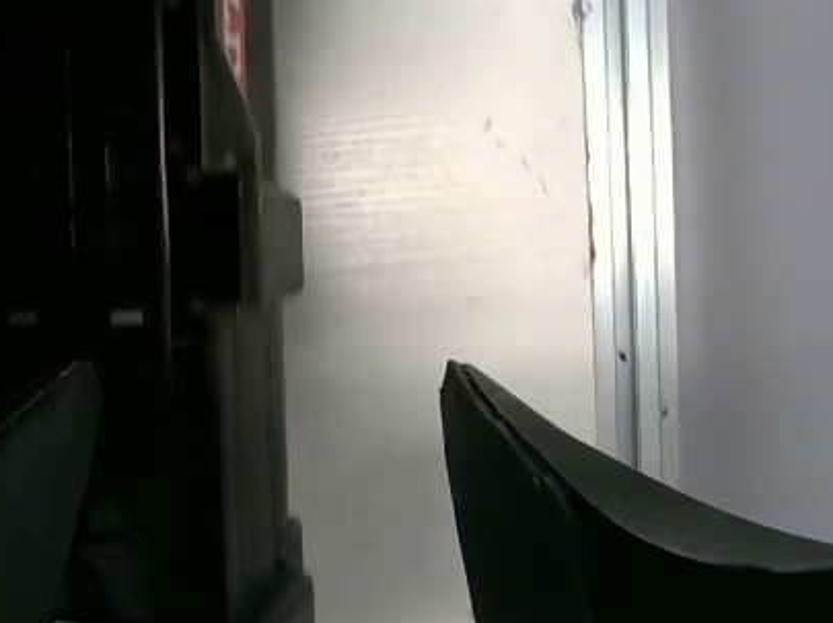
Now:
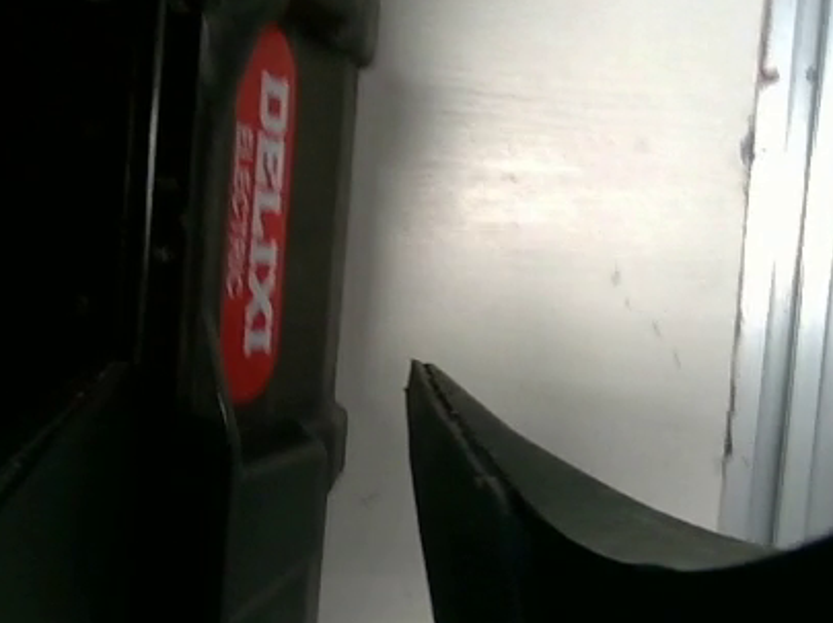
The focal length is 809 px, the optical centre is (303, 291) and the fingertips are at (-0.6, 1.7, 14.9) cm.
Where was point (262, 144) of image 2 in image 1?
out of view
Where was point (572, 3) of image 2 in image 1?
out of view
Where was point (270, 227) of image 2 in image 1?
[234, 20]
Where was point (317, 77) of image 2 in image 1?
out of view
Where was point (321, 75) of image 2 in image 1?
out of view
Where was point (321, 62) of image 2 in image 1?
out of view
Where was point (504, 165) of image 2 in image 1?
[387, 36]
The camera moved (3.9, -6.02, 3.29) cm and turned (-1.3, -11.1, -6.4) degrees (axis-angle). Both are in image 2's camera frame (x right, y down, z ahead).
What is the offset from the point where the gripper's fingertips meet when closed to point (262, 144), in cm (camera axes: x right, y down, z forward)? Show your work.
In image 1: out of view, so can't triangulate
Depth ~ 15.7 cm
Right of the camera = (x - centre x) * depth / focal length = (262 - 303) * 15.7 / 809 = -0.8 cm
Down from the camera = (y - centre y) * depth / focal length = (144 - 291) * 15.7 / 809 = -2.9 cm
Offset = (right, down, depth) - fingertips = (-0.8, -2.9, 15.7) - (-0.6, 1.7, 14.9) = (-0.2, -4.6, 0.8) cm
Would closing now pinch that exact spot? no
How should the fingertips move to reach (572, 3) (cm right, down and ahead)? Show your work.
In image 1: out of view, so can't triangulate
Depth ~ 28.0 cm
Right of the camera ~ 9.4 cm
Down from the camera ~ -10.1 cm
Offset = (right, down, depth) - fingertips = (9.4, -10.1, 28.0) - (-0.6, 1.7, 14.9) = (10.0, -11.8, 13.1) cm
Would closing now pinch that exact spot? no
